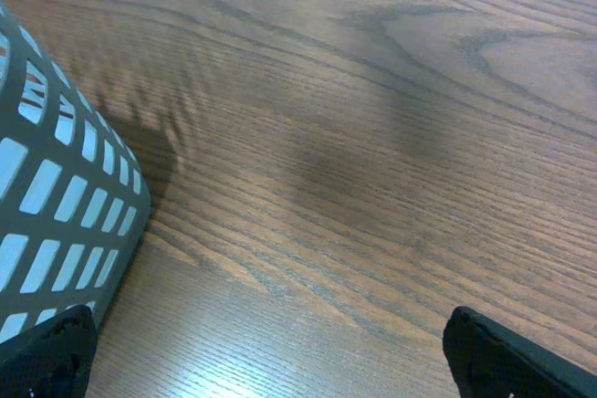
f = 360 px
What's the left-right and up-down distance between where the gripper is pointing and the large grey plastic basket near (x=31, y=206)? 4.0 inches left and 0.1 inches up, then it's aligned.
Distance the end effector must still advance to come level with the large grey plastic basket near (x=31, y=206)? It's 2.5 inches.
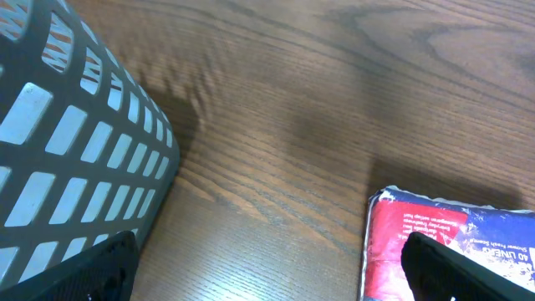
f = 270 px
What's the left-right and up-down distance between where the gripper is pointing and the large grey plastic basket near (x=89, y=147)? 3.9 inches left and 0.3 inches up, then it's aligned.
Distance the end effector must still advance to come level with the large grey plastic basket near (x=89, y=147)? It's 2.6 inches.
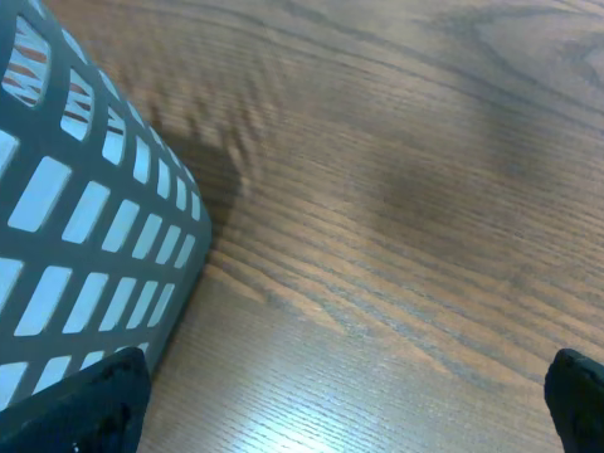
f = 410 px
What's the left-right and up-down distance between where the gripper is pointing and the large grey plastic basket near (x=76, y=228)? 3.9 inches left and 0.2 inches up, then it's aligned.
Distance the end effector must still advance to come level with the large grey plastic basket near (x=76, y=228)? It's 2.6 inches.
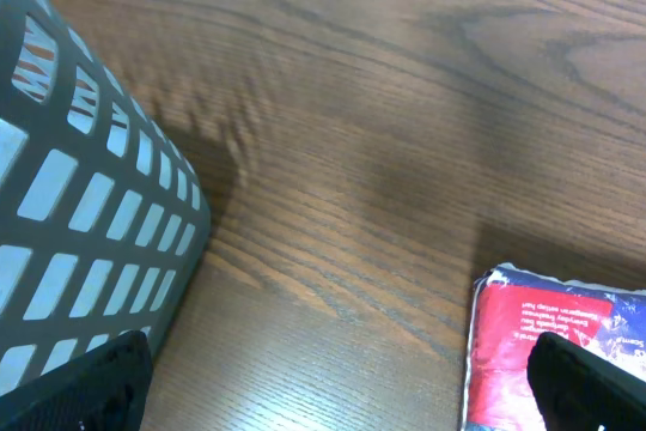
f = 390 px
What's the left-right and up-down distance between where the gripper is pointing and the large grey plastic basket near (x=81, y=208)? 3.9 inches left and 0.4 inches up, then it's aligned.
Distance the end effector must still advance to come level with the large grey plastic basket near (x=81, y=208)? It's 2.6 inches.
